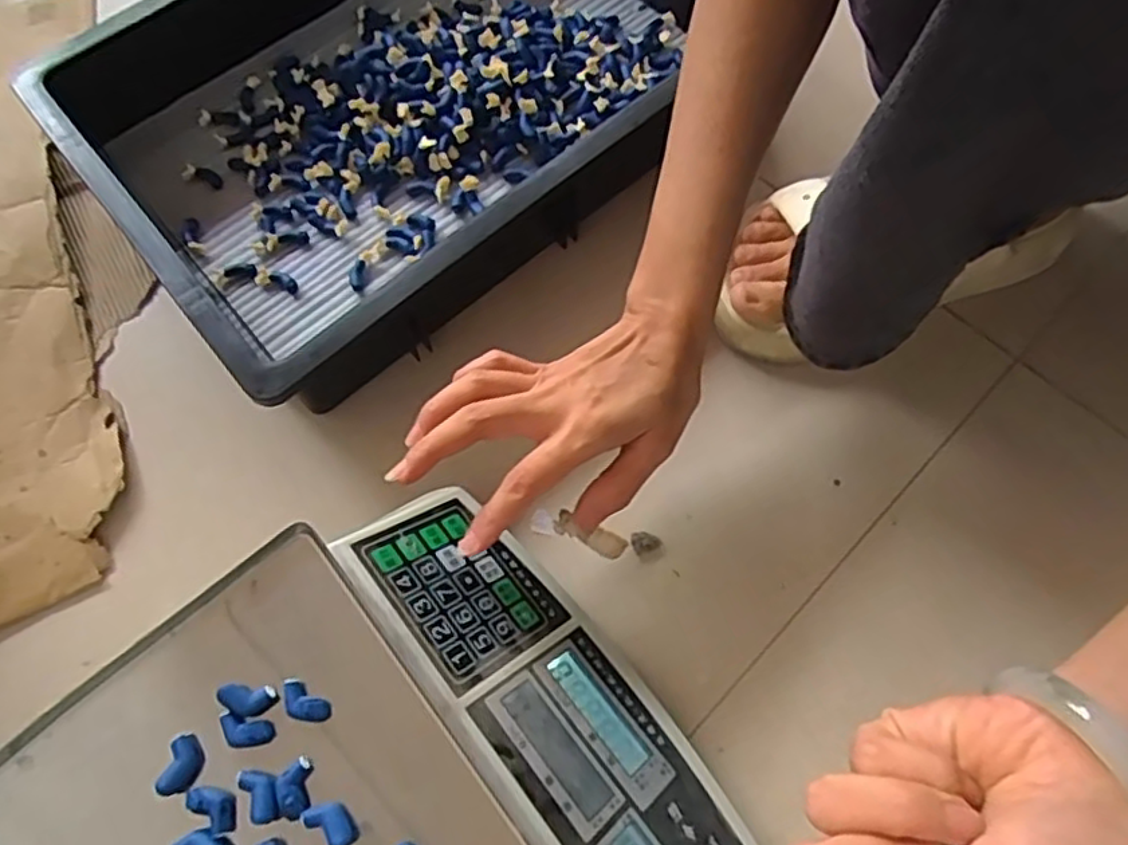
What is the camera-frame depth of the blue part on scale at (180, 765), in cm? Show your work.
Opposite edges: (192, 733), (166, 798)
True size across the view ≈ 2.8 cm
Size in the image = √((192 - 166)² + (798 - 733)²) = 70 px
Focal length ≈ 770 px
Depth = focal length × true size / size in the image = 770 × 2.8 / 70 = 30.8 cm
